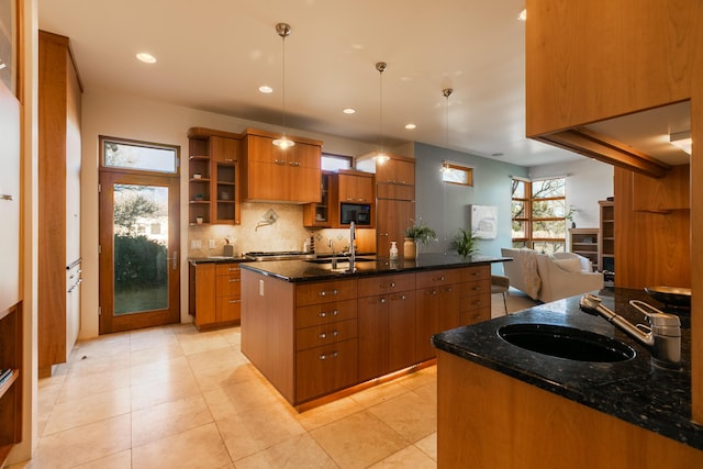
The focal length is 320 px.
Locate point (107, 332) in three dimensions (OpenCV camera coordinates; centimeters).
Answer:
(-304, 122, 398)

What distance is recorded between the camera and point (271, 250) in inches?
200

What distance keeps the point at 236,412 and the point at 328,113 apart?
13.0ft

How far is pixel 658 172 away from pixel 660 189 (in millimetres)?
208

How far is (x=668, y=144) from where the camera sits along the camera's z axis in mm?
1092

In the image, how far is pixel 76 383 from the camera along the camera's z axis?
271cm

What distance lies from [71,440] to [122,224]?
2813 millimetres

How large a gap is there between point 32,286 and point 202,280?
220cm

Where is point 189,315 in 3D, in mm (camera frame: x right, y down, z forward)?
(-2257, 1132, 4465)

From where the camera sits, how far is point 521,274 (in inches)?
229

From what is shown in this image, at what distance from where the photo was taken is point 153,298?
4289 mm

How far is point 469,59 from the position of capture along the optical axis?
331cm

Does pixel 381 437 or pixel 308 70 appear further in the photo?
pixel 308 70

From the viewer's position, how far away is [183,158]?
14.5ft

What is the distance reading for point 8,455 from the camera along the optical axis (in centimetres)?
171

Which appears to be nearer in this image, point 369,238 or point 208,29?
point 208,29

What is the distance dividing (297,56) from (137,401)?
3.34m

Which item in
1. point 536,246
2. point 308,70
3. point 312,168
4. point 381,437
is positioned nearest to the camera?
point 381,437

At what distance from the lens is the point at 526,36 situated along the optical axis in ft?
2.92

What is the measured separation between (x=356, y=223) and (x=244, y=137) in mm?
2256

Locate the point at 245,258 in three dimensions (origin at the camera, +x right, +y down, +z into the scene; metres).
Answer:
(-1.42, 0.32, 4.30)

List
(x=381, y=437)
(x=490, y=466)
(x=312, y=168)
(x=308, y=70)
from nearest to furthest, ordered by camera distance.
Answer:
1. (x=490, y=466)
2. (x=381, y=437)
3. (x=308, y=70)
4. (x=312, y=168)

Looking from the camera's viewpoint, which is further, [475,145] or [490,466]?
[475,145]
